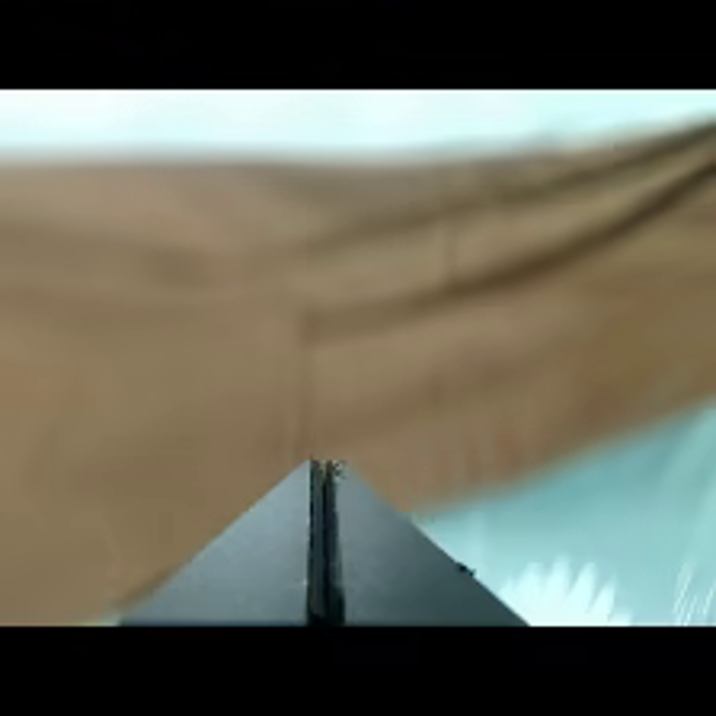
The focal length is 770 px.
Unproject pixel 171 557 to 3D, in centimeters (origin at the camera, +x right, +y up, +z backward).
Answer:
(-6.7, -7.7, -31.7)

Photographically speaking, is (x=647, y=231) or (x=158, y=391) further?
(x=647, y=231)

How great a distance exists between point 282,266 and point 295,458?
0.295ft

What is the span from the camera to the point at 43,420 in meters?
0.301

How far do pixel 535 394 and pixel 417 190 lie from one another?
0.130 meters

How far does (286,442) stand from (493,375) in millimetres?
129

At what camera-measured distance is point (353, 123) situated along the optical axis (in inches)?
15.45

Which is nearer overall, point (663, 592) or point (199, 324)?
point (199, 324)

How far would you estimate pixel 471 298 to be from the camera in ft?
1.361

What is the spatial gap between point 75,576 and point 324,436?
4.90 inches

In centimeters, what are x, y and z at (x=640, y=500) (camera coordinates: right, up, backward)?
(18.2, -7.7, -45.4)

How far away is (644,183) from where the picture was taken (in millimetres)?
499

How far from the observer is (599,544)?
0.432 m

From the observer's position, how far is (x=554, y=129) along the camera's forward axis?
465mm

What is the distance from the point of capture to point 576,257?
1.505 feet

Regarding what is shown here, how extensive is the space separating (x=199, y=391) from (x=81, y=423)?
52 mm

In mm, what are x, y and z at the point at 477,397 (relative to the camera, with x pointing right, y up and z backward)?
(76, -15, -406)

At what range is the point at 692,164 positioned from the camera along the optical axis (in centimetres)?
52.7

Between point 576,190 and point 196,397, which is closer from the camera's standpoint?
point 196,397

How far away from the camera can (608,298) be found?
18.39 inches
